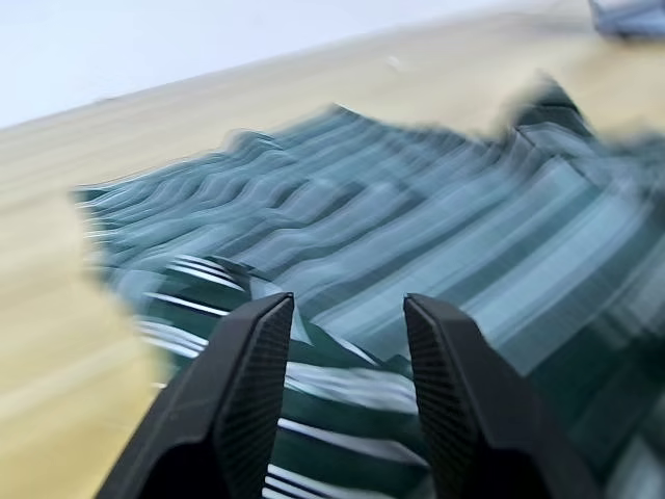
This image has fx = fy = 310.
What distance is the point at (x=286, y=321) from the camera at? 9.0 cm
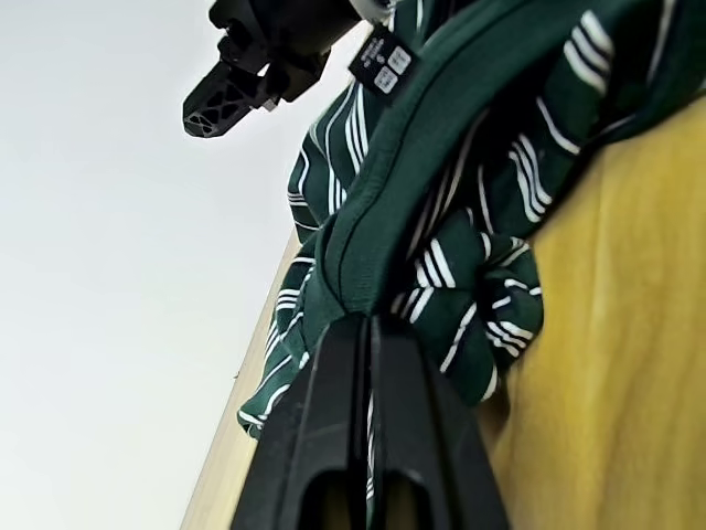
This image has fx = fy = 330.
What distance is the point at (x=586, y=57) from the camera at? 9.5 cm
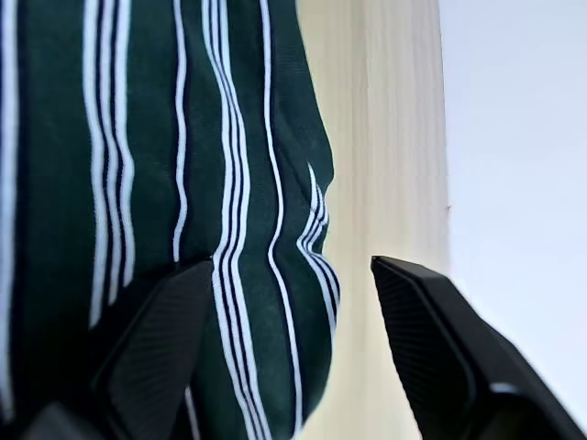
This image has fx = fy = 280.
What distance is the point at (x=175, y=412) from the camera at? 7.5 cm
